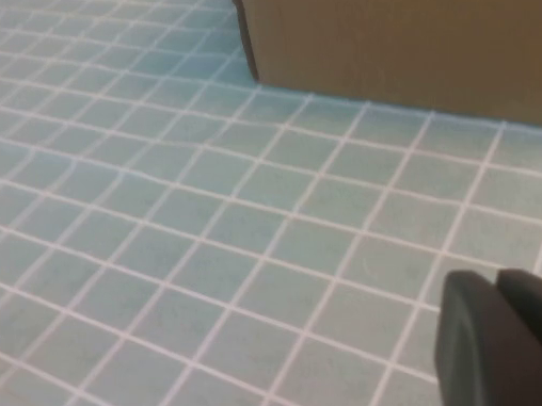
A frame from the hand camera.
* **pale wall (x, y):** No pale wall in view.
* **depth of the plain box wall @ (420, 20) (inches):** 16.2
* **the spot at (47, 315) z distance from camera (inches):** 15.6
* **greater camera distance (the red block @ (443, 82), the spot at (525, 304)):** No red block in this image.
